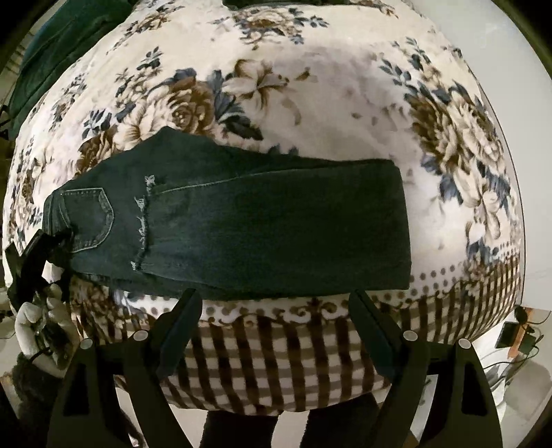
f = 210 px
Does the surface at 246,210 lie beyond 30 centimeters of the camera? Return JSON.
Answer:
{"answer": false}
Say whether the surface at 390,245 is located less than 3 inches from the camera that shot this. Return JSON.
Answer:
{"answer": false}
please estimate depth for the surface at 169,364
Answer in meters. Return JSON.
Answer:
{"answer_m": 0.06}
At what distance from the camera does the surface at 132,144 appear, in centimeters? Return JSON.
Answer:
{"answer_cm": 17}
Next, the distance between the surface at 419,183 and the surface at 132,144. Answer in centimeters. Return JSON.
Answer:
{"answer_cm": 28}
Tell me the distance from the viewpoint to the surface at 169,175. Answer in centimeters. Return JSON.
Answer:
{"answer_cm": 16}
